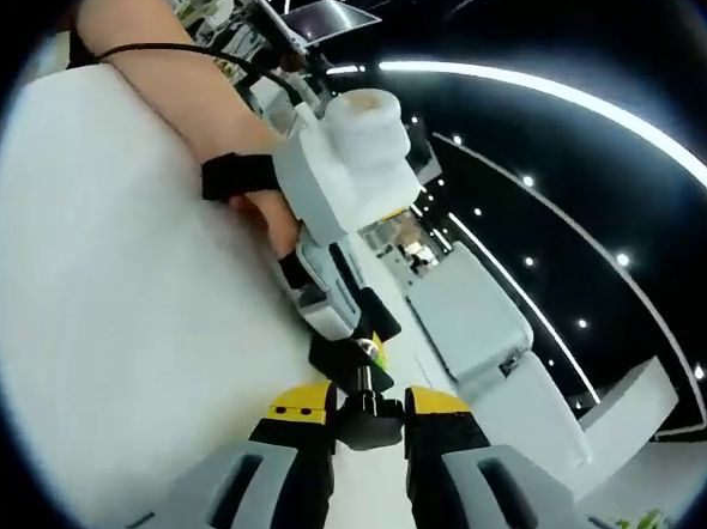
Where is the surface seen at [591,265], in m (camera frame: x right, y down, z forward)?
(3.181, 0.011, 2.274)

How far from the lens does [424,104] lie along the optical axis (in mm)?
3817

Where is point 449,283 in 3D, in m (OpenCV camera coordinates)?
(0.324, 0.063, 0.807)

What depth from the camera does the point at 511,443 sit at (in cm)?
44.4

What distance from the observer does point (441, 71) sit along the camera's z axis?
2337 mm

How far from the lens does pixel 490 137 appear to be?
2.948m

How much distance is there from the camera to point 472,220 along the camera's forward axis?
4.836 metres

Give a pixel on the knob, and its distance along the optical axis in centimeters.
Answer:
(366, 421), 9.1 centimeters

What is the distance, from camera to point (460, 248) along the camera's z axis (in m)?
0.834

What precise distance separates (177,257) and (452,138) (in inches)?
186.23

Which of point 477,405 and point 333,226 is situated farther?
point 477,405

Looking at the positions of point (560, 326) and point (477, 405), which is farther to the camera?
point (560, 326)

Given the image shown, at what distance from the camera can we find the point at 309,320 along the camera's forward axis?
0.154 metres

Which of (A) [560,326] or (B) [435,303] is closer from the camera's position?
(B) [435,303]

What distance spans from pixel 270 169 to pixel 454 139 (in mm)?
4605

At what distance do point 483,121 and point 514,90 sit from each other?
922mm

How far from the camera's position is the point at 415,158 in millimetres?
1957

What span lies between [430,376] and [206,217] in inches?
18.28
